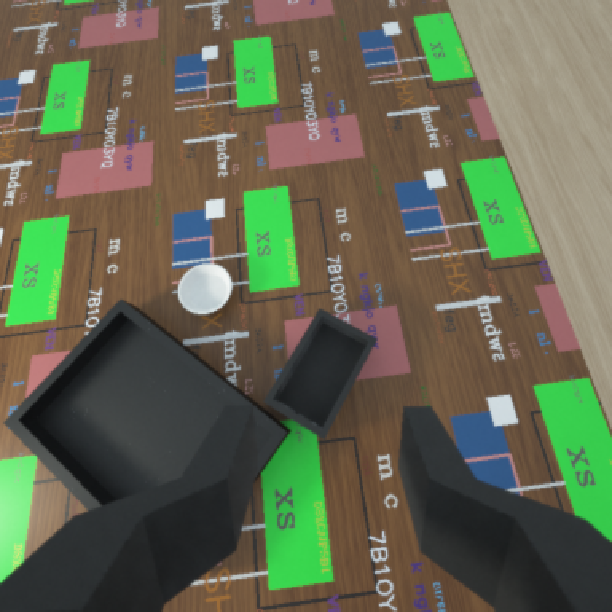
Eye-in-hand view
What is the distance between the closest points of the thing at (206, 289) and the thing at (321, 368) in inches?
3.3 in
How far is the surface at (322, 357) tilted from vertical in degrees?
90 deg
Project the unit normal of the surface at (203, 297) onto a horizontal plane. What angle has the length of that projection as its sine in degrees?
1 deg
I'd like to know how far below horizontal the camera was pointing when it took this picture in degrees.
71 deg
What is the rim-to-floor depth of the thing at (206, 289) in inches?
0.4 in
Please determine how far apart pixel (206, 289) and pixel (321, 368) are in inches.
5.6 in
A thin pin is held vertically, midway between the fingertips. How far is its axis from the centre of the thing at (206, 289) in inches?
6.9 in
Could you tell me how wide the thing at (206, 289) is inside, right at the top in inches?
1.9 in
